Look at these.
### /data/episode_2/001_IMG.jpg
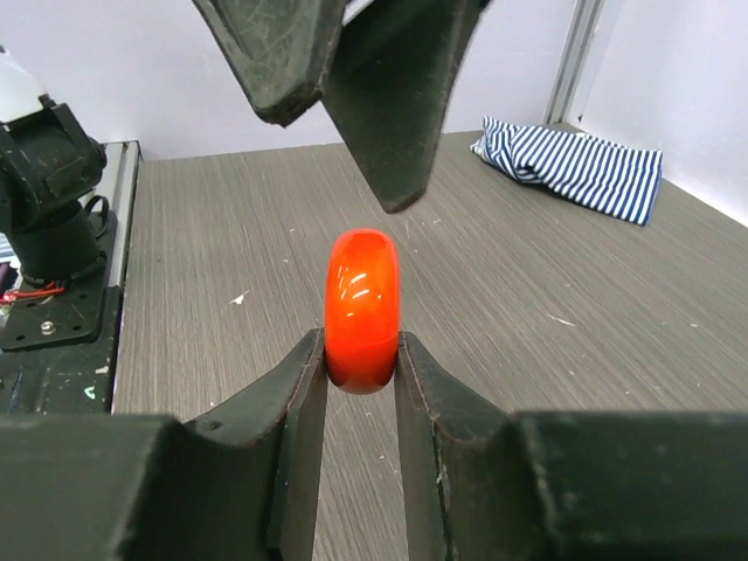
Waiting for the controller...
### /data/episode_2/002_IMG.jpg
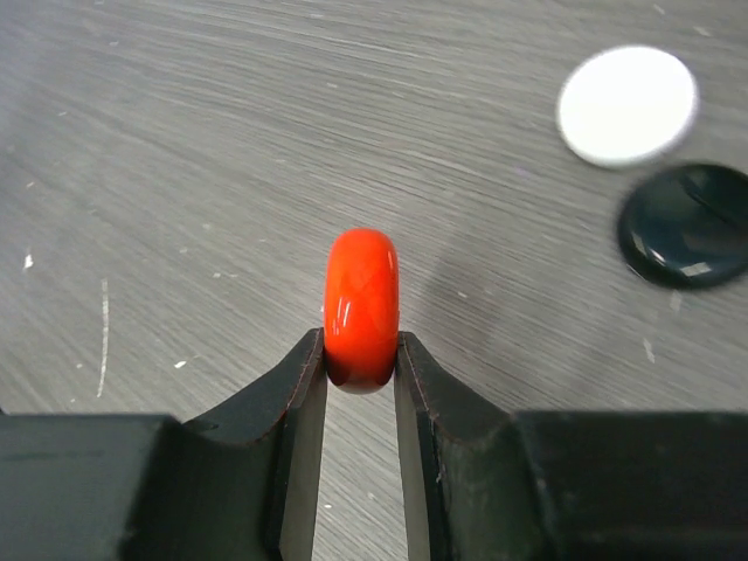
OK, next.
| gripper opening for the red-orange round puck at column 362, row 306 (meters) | 0.021 |
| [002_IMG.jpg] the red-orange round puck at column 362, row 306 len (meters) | 0.048 |
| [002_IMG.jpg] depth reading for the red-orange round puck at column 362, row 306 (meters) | 0.119 |
